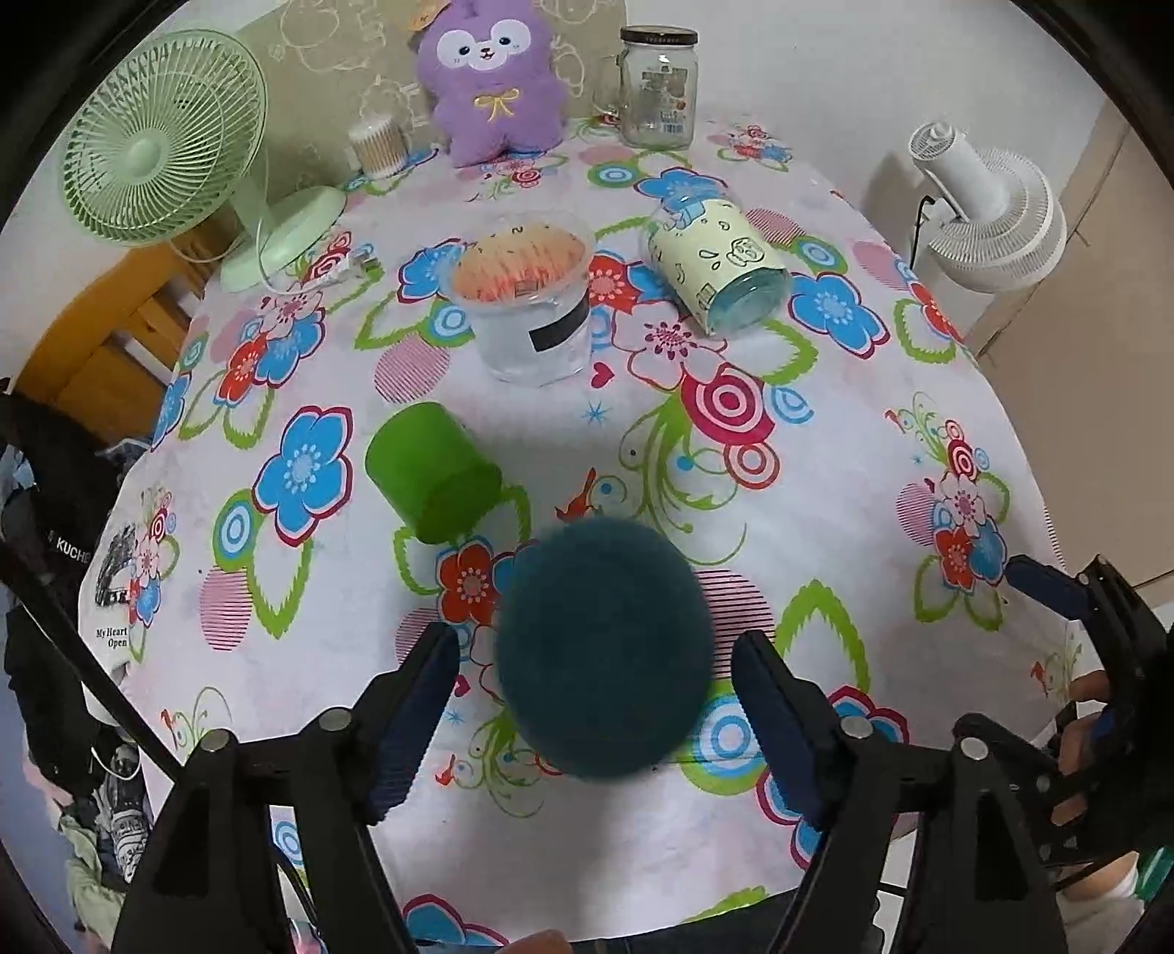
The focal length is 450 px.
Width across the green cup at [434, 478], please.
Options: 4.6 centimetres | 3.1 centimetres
4.6 centimetres
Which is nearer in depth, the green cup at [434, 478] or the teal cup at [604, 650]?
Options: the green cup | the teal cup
the teal cup
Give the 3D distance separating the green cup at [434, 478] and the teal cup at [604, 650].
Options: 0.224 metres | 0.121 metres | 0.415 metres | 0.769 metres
0.121 metres
